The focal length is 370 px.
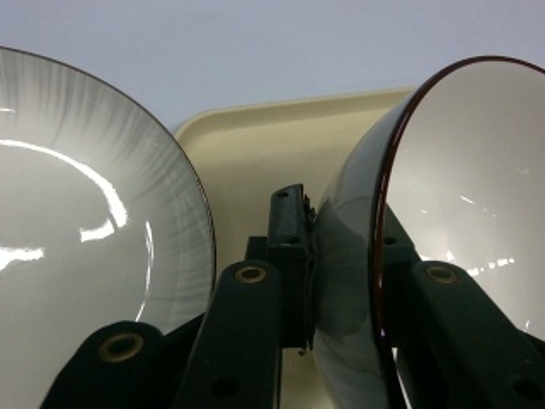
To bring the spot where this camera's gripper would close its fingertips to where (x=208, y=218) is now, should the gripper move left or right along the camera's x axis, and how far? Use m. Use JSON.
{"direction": "left", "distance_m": 0.041}

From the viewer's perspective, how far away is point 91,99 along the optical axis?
170 mm

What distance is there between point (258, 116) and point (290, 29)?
9.3 cm

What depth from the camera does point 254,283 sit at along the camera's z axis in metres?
0.07

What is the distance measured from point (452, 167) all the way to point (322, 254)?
106 mm

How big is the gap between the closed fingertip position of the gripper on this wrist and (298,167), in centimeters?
10.2

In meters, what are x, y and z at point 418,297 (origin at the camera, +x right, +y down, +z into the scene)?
(0.027, 0.017, 0.066)

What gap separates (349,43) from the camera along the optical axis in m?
0.28

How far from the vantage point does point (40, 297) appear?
0.15 m

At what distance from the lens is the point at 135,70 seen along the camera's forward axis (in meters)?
0.21

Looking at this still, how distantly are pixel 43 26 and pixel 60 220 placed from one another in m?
0.12

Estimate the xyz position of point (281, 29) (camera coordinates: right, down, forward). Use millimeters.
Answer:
(7, -123, 259)

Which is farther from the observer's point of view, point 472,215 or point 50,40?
point 50,40

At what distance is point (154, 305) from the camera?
157 mm

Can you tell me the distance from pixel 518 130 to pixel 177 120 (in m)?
0.17

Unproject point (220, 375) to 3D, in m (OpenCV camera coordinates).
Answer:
(-0.007, 0.023, 0.050)

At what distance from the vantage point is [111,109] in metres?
0.17

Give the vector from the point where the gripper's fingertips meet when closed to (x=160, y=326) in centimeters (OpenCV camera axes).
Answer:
(-6.0, 4.2, 3.8)

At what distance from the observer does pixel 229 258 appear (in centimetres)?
18.1

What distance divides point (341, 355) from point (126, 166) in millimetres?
134

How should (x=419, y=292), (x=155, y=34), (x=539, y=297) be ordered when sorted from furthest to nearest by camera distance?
(x=155, y=34)
(x=539, y=297)
(x=419, y=292)

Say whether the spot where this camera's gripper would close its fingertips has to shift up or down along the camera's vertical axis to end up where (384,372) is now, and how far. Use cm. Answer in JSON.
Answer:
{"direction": "down", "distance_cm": 2.4}

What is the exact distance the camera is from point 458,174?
0.17 metres

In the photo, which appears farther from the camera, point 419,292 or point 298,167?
point 298,167

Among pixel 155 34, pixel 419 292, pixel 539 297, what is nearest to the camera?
pixel 419 292

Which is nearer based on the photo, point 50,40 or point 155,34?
point 50,40

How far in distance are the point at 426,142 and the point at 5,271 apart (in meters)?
0.18
